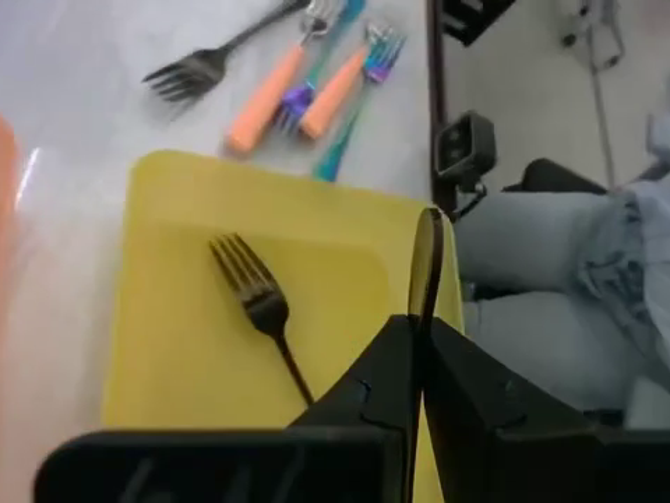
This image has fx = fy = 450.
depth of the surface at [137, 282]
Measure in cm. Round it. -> 26 centimeters
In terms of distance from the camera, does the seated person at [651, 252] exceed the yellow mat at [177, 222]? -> yep
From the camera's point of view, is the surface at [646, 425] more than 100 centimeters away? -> nope
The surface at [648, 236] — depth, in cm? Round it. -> 58 centimeters
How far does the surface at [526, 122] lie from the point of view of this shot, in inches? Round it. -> 78 inches
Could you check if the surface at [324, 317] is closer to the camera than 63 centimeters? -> yep
